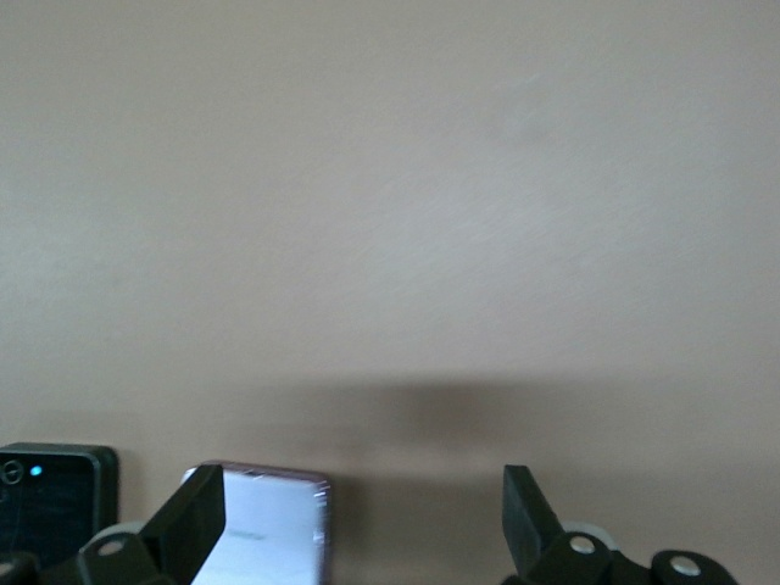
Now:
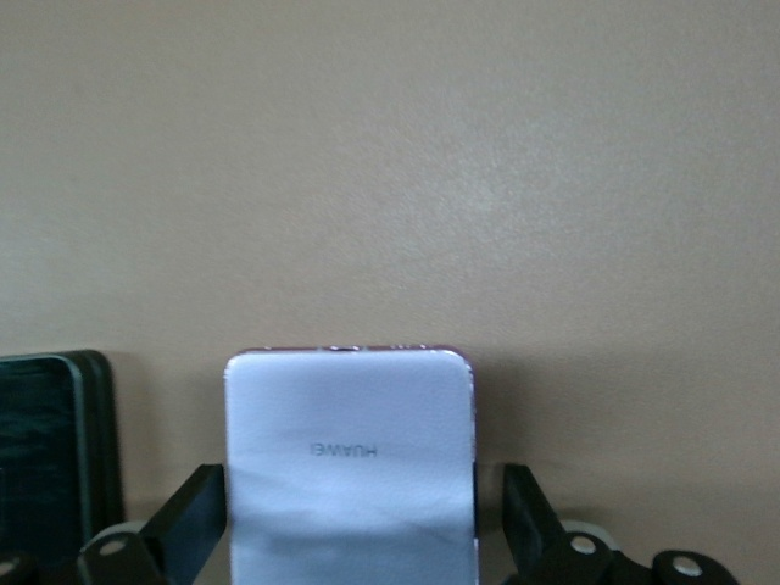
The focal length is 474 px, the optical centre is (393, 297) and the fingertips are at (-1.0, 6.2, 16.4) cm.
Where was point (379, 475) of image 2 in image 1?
[264, 552]
